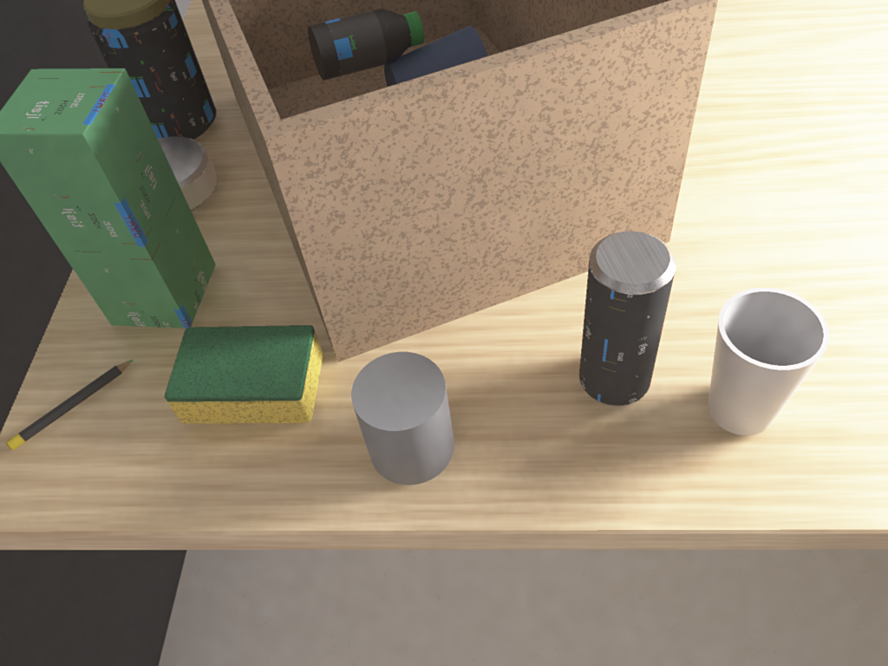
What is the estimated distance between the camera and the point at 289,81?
858mm

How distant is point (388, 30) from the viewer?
0.721 m

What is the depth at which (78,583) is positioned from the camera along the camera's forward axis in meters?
1.147

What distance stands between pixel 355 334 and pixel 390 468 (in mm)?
120

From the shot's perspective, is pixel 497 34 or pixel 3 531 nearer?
pixel 3 531

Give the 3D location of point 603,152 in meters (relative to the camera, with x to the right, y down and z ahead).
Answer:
(0.114, -0.130, 0.560)

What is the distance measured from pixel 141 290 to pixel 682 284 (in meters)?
0.436

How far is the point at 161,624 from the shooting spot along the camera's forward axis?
141.0 cm

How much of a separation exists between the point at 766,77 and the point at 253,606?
1213 mm

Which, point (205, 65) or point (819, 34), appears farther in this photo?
point (205, 65)

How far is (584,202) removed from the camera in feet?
1.941

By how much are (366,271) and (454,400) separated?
118mm

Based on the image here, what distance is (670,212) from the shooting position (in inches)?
25.24

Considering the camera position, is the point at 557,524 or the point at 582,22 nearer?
the point at 557,524

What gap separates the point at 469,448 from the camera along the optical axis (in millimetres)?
563

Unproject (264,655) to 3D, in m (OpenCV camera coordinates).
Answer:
(-0.319, 0.573, 1.389)

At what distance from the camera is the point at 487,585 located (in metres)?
1.431
